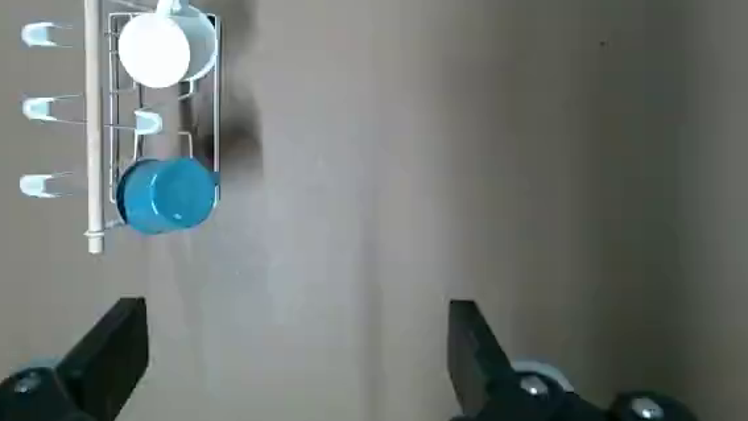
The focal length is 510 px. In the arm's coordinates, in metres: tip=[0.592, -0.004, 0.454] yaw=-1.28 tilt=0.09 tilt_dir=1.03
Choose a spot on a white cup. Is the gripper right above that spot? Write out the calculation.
White cup: at (165, 45)
Spot straight below the gripper: (351, 161)
Error right in the image ≈ -0.159 m
Error up in the image ≈ 0.118 m
Image right, in the arm's axes = (cos(yaw), sin(yaw)) = (cos(-1.28), sin(-1.28)) = (0.287, -0.958)
Image up, in the arm's axes = (-sin(yaw), cos(yaw)) = (0.958, 0.287)
Move = error right × image right + error up × image up = -0.159 × (0.287, -0.958) + 0.118 × (0.958, 0.287) = (0.067, 0.186) m
Goal = tip + move = (0.592, -0.004) + (0.067, 0.186) = (0.659, 0.182) m
Length of the move = √(0.067² + 0.186²) = 0.198 m
Lined up (within 0.02 m)? 0.198 ≥ 0.02, so no
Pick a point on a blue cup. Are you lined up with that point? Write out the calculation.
Blue cup: at (165, 194)
Spot straight below the gripper: (351, 161)
Error right in the image ≈ -0.161 m
Error up in the image ≈ -0.014 m
Image right, in the arm's axes = (cos(yaw), sin(yaw)) = (cos(-1.28), sin(-1.28)) = (0.287, -0.958)
Image up, in the arm's axes = (-sin(yaw), cos(yaw)) = (0.958, 0.287)
Move = error right × image right + error up × image up = -0.161 × (0.287, -0.958) + (-0.014) × (0.958, 0.287) = (-0.060, 0.150) m
Goal = tip + move = (0.592, -0.004) + (-0.060, 0.150) = (0.532, 0.146) m
Length of the move = √((-0.060)² + 0.150²) = 0.162 m
Lined up (within 0.02 m)? 0.162 ≥ 0.02, so no
